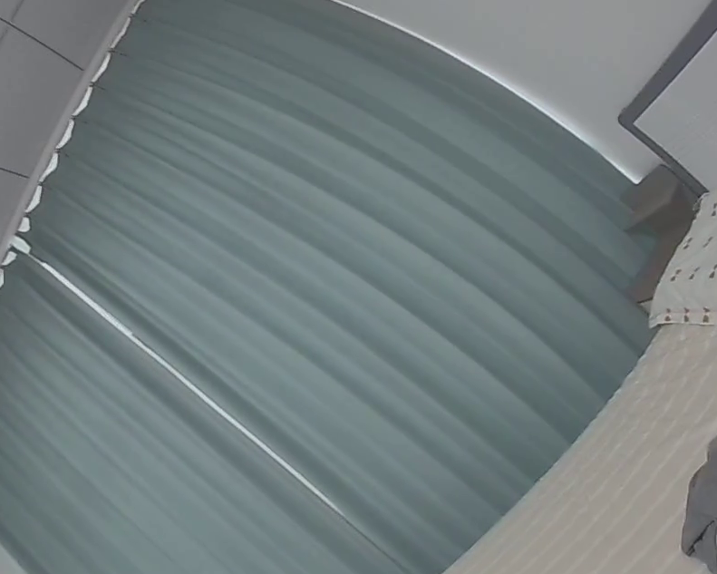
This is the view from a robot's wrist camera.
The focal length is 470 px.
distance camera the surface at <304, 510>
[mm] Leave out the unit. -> 1793
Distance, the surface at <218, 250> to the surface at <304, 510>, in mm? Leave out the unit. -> 1141
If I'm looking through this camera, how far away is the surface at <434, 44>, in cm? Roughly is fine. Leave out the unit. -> 194
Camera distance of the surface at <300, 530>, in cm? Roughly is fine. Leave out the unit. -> 178
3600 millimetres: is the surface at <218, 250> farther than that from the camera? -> No.
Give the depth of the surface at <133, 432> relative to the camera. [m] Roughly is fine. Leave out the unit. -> 1.91
